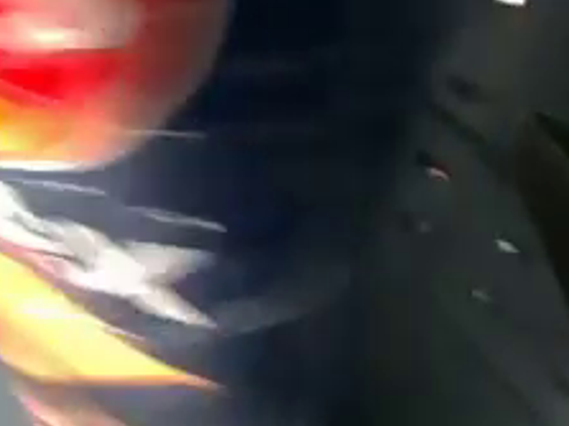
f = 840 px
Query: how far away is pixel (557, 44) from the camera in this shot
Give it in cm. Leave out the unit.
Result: 13.4
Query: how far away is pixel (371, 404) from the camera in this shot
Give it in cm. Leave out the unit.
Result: 21.6
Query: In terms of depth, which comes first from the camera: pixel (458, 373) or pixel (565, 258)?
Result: pixel (565, 258)
